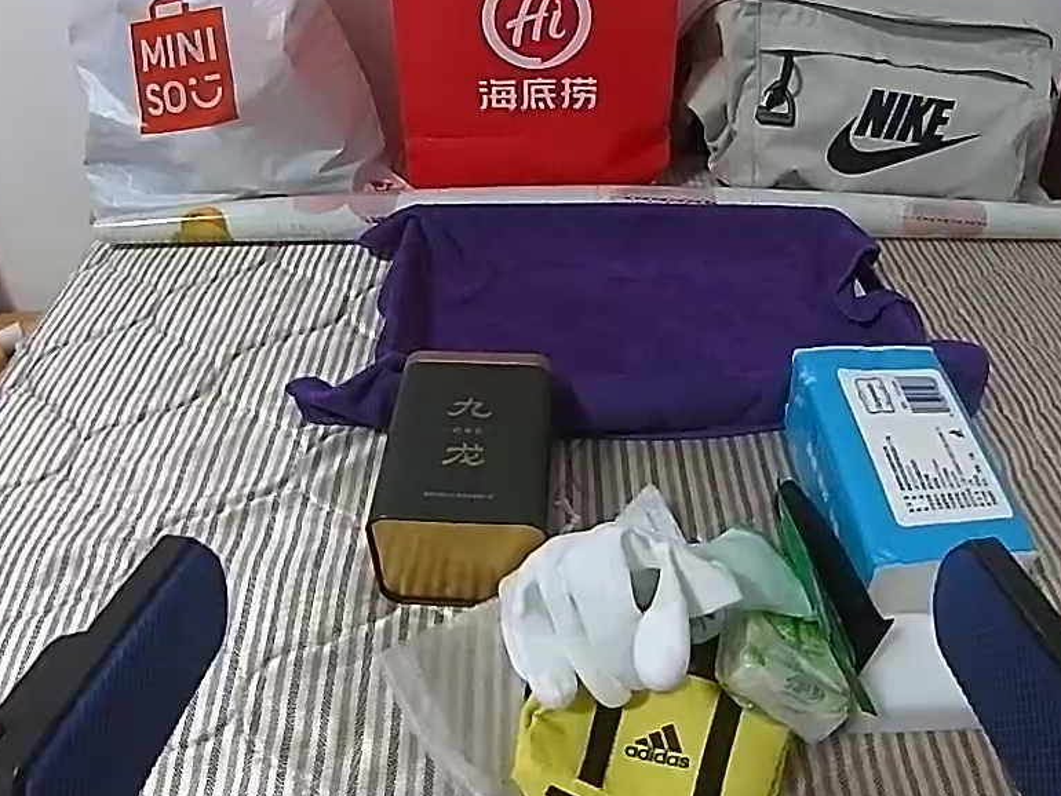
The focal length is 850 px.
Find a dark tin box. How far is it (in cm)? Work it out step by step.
Pixel: (467, 470)
Opposite edges: (377, 475), (550, 483)
Apparent span = √((550 − 377)² + (483 − 475)²) = 173 px
Real span ≈ 7.9 cm
Distance = focal length × real span ÷ apparent span = 850 × 7.9 ÷ 173 = 38.8 cm
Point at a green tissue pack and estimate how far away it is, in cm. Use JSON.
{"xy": [784, 676], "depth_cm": 29.8}
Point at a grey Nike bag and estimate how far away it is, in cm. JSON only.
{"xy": [874, 112], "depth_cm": 67.0}
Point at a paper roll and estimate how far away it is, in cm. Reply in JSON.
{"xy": [299, 219], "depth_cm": 63.1}
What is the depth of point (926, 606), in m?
0.357
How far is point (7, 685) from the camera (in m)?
0.310
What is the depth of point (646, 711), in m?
0.320
